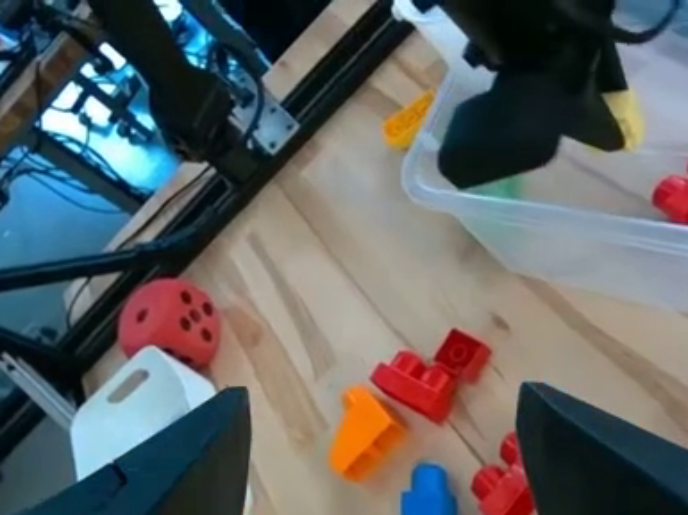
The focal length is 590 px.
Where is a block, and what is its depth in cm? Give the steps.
Location: (372, 430)
Endpoints: (329, 461), (384, 406)
Size in the image = √((384 - 329)² + (461 - 406)²) = 78 px
Real size ≈ 6.3 cm
Distance from the camera = focal length · real size / size in the image = 590 · 6.3 / 78 = 47.7 cm
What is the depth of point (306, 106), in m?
0.720
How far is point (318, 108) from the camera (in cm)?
70.4
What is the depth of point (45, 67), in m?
1.433
